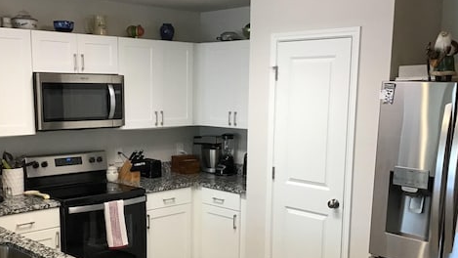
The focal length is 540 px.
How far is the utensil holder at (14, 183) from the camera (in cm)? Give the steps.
Edge pixels: (12, 168), (12, 196)
Actual size ≈ 20.0 cm
Apparent size = 196 - 168 = 28 px
Distance = focal length · actual size / apparent size = 540 · 20.0 / 28 = 385.7 cm
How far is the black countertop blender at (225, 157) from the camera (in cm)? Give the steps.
Edge pixels: (232, 133), (225, 175)
Actual size ≈ 38.4 cm
Apparent size = √((232 - 225)² + (175 - 133)²) = 43 px
Distance = focal length · actual size / apparent size = 540 · 38.4 / 43 = 482.2 cm
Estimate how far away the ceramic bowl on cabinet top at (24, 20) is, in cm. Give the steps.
Edge pixels: (11, 19), (37, 21)
Actual size ≈ 18.9 cm
Apparent size = √((37 - 11)² + (21 - 19)²) = 26 px
Distance = focal length · actual size / apparent size = 540 · 18.9 / 26 = 392.5 cm
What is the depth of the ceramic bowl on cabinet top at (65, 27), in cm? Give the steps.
Edge pixels: (53, 25), (74, 25)
Actual size ≈ 15.6 cm
Apparent size = 74 - 53 = 21 px
Distance = focal length · actual size / apparent size = 540 · 15.6 / 21 = 401.1 cm
